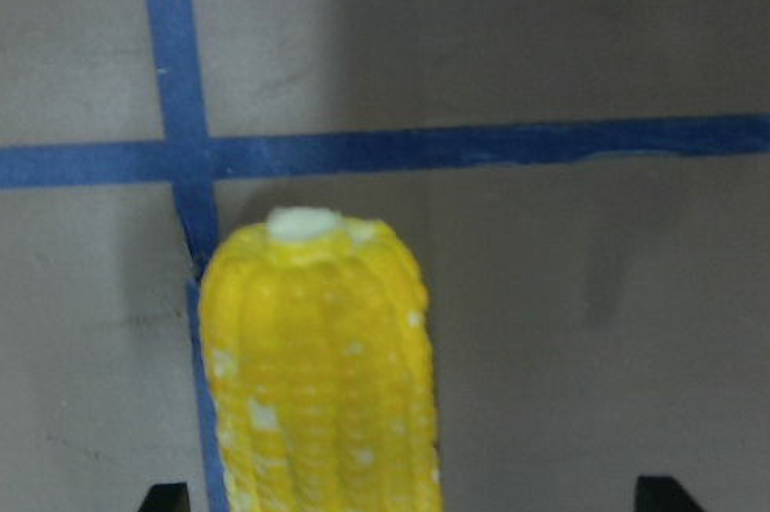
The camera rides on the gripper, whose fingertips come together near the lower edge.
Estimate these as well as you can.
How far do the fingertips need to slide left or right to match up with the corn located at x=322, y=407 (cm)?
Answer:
1.7cm left
